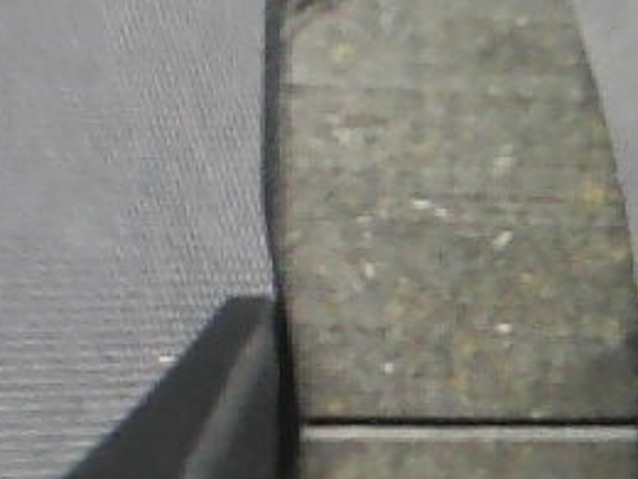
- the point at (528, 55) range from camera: 116 millimeters
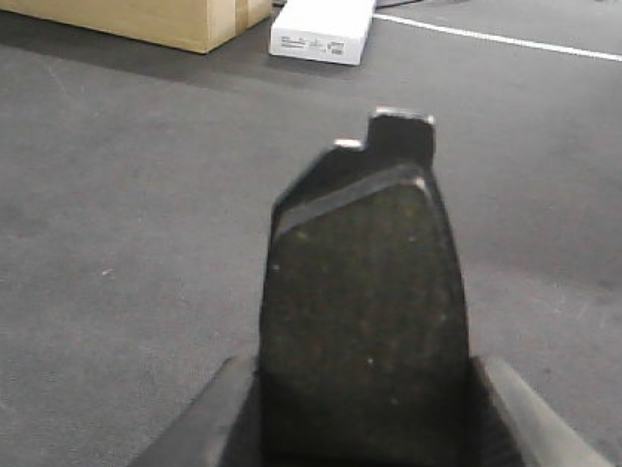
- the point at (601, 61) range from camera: 1236 millimeters
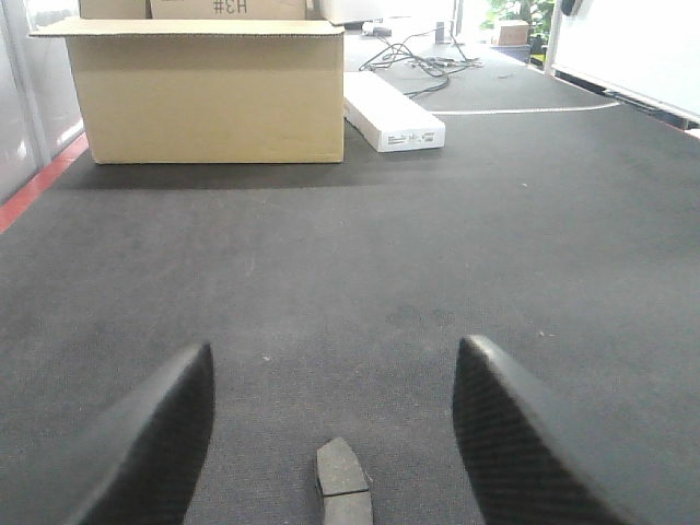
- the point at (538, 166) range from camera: 992 millimeters
